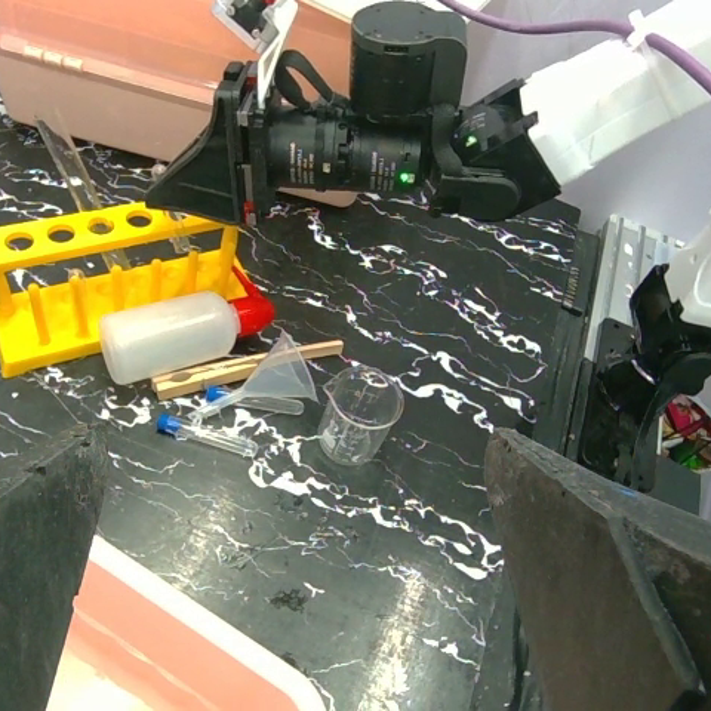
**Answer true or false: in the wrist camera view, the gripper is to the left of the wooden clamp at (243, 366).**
false

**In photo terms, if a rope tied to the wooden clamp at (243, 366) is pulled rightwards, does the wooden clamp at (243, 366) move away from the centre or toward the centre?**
toward the centre

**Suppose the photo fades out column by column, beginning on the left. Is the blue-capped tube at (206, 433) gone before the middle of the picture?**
yes

